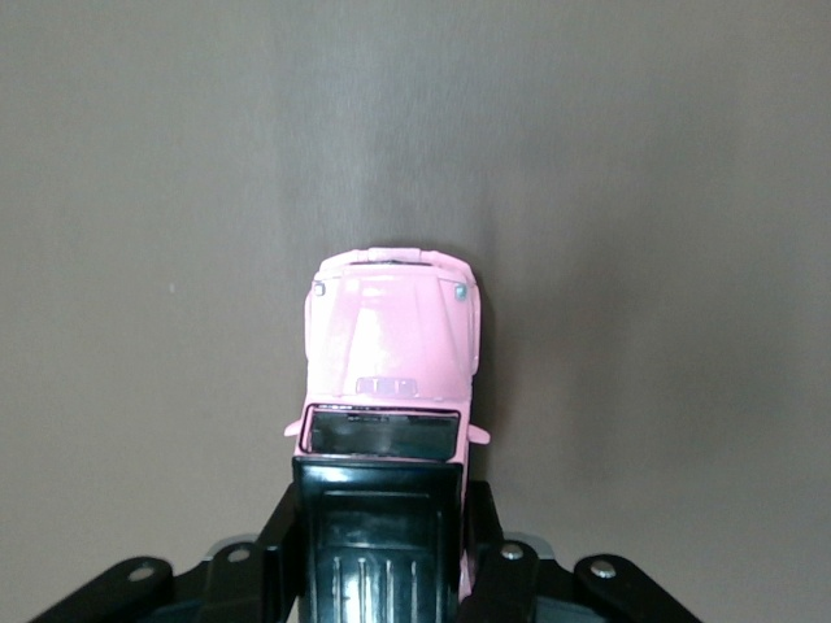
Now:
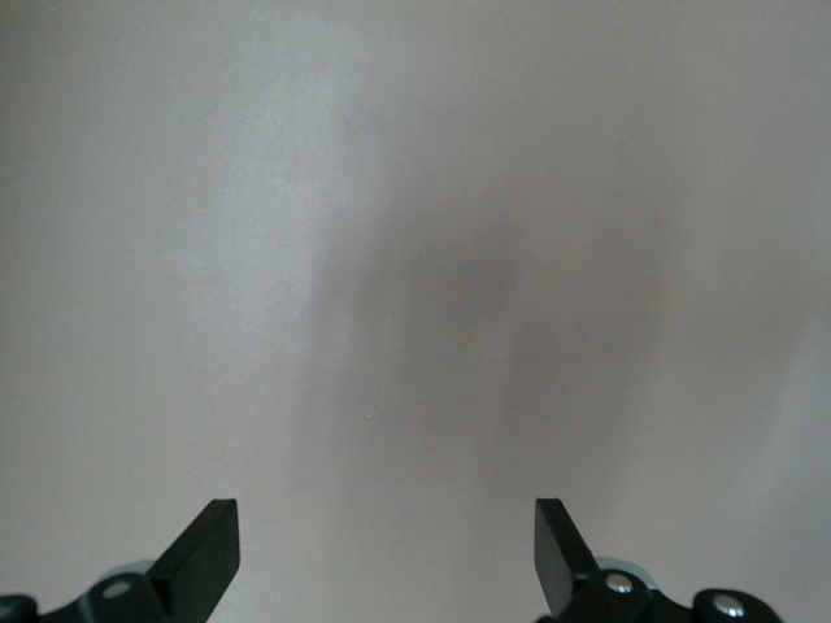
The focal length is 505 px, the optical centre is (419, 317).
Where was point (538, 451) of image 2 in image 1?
[583, 317]
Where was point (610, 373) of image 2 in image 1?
[754, 57]
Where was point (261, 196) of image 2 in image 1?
out of view
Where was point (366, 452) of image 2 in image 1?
[177, 375]
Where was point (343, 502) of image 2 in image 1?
[164, 491]
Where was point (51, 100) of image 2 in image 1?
out of view
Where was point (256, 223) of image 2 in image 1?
out of view
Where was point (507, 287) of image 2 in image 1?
out of view
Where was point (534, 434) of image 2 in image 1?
[561, 274]
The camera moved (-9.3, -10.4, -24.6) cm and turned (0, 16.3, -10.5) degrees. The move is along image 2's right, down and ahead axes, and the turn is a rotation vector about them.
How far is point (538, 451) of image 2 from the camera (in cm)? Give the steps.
In image 1: (583, 317)
Lens distortion: small
Without the rotation = (583, 317) rotated by (0, -16.3, 10.5) degrees = (432, 333)
Shift in y = 333 - 451 = -118 px
Pixels from centre = 333 - 317 = 16 px
Depth = (focal length * move down - pixels from centre * move ahead) / shift = (505 * (-10.4) - 16 * (-24.6)) / (-118) = (-5252 - (-393.6)) / (-118) = -4858.4 / (-118) = 41.2 cm
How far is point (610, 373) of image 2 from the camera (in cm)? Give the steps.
In image 1: (754, 57)
Lens distortion: small
Without the rotation = (754, 57) rotated by (0, -16.3, 10.5) degrees = (610, 137)
Shift in y = 137 - 373 = -236 px
Pixels from centre = 137 - 317 = -180 px
Depth = (focal length * move down - pixels from centre * move ahead) / shift = (505 * (-10.4) - (-180) * (-24.6)) / (-236) = (-5252 - 4428) / (-236) = -9680 / (-236) = 41.0 cm
